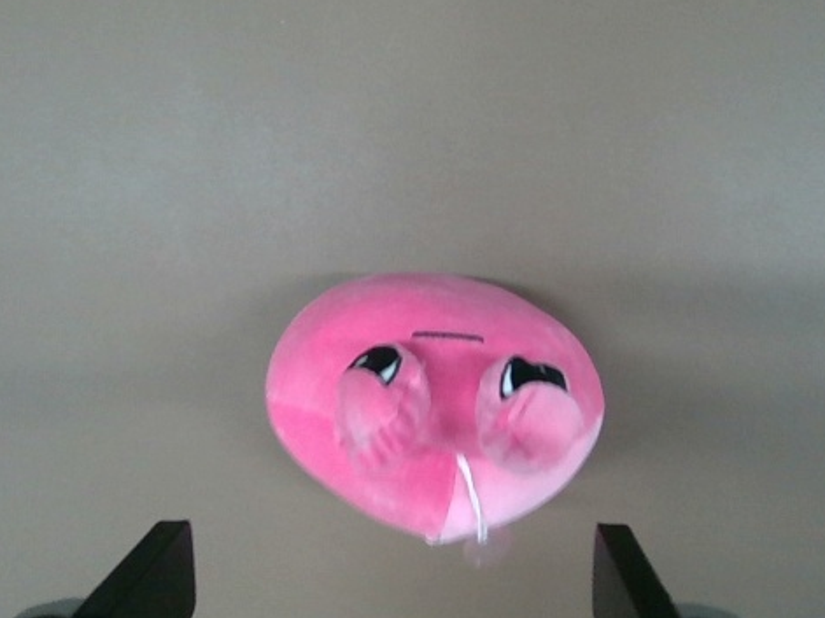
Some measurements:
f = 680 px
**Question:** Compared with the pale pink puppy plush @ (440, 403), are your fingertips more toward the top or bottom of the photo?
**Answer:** Bottom

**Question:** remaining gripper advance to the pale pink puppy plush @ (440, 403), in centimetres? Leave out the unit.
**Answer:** 14.9

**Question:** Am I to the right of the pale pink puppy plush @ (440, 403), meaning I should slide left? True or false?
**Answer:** False

